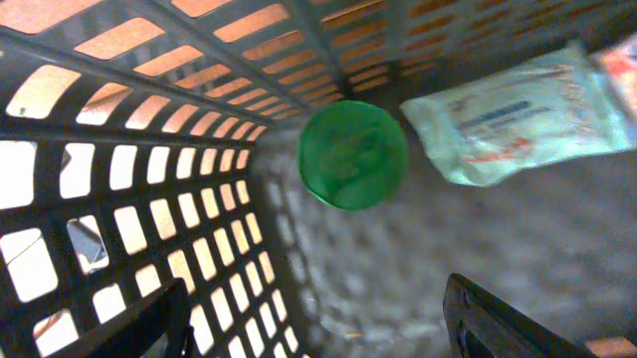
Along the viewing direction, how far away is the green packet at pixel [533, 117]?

8.8in.

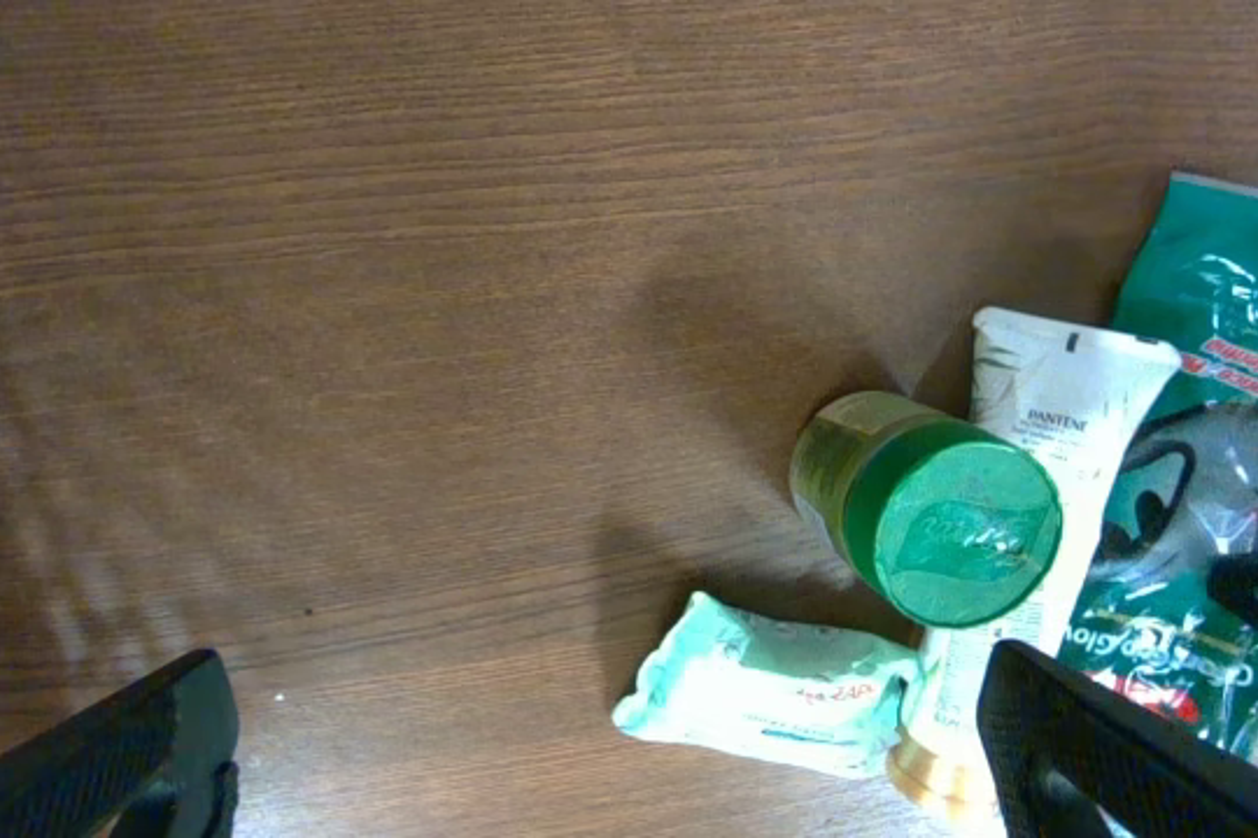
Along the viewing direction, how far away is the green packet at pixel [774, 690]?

11.8in.

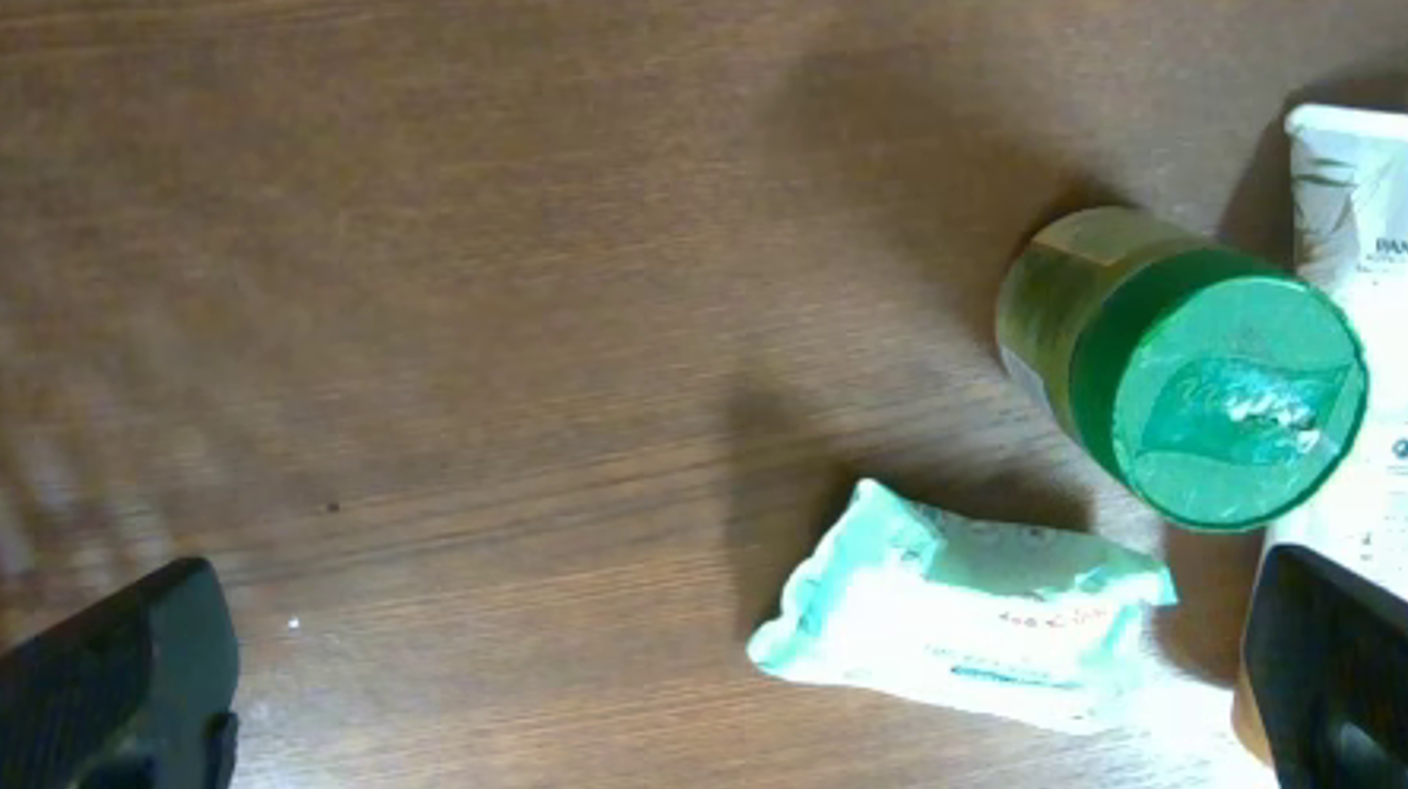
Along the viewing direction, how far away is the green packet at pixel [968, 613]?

11.8in.

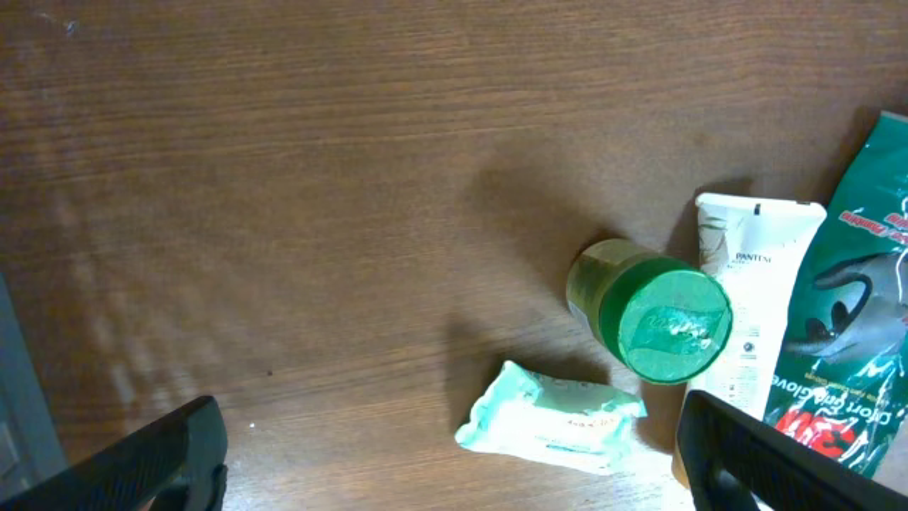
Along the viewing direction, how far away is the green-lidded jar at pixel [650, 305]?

9.4in.

